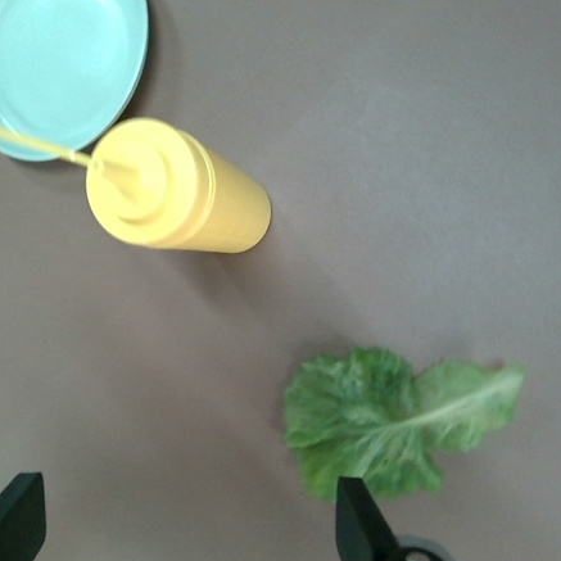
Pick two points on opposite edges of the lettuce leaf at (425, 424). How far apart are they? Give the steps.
True size ≈ 15.4 cm
Endpoints: (285, 424), (507, 424)
Apparent size = 507 - 285 = 222 px
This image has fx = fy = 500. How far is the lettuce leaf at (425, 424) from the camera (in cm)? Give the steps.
Distance = focal length · true size / apparent size = 500 · 15.4 / 222 = 34.7 cm
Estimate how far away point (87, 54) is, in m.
0.426
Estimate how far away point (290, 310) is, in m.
0.391
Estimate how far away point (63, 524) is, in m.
0.472
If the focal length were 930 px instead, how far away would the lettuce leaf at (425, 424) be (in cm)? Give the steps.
Distance = focal length · true size / apparent size = 930 · 15.4 / 222 = 64.5 cm
